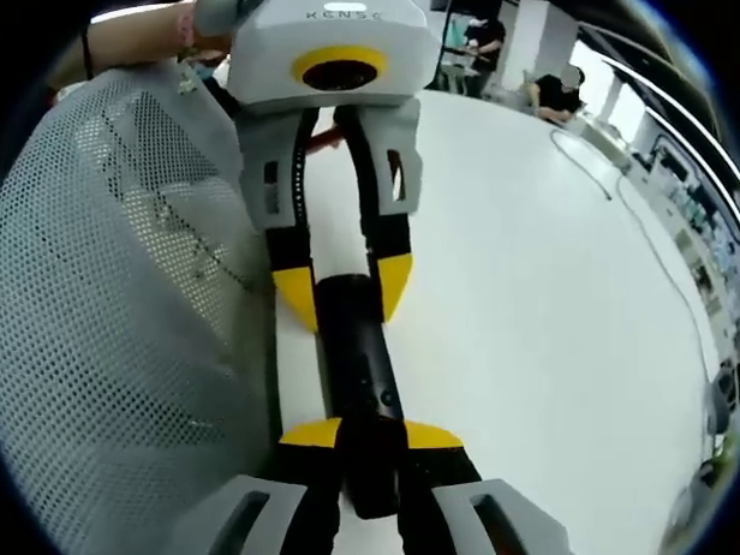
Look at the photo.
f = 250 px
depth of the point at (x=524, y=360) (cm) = 15.5
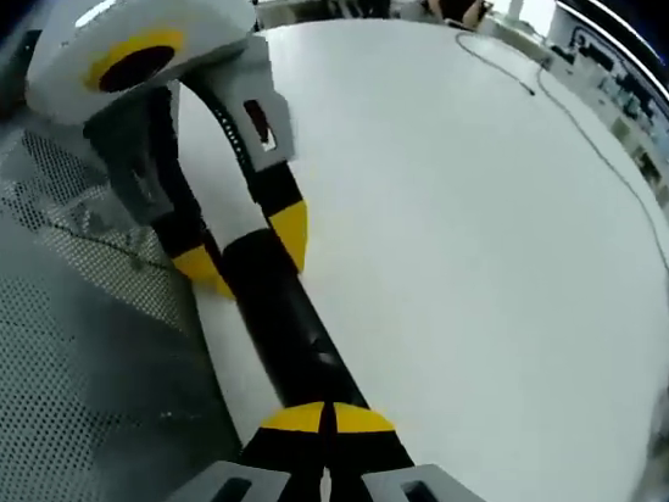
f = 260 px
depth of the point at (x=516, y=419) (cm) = 11.5
